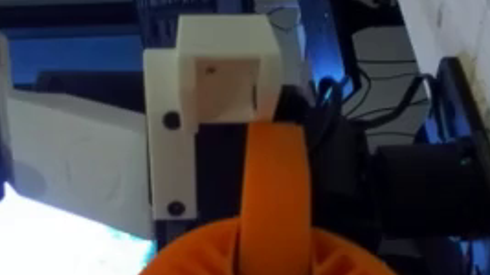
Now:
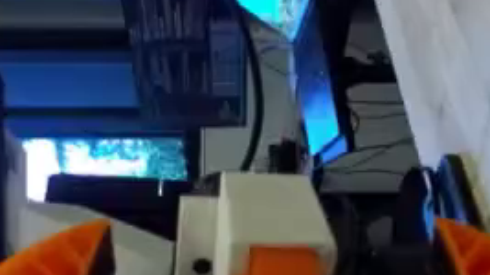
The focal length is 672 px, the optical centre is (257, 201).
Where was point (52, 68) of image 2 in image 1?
[61, 43]
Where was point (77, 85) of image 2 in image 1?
[87, 59]
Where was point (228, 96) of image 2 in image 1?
hidden
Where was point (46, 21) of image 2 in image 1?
out of view
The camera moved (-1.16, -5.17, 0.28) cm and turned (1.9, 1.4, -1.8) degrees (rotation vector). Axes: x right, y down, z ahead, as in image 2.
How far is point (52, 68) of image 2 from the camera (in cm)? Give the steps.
Same point in image 1: (61, 43)
Lens distortion: small
Without the rotation = (61, 43) rotated by (-1.9, -1.4, 1.8) degrees = (49, 59)
Parallax in y = 59 - 68 = -9 px, too small to triangulate
Estimated depth ~ 390.1 cm
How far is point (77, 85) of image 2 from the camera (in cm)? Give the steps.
Same point in image 1: (87, 59)
Lens distortion: small
Without the rotation = (87, 59) rotated by (-1.9, -1.4, 1.8) degrees = (75, 76)
Parallax in y = 76 - 85 = -9 px, too small to triangulate
Estimated depth ~ 383.9 cm
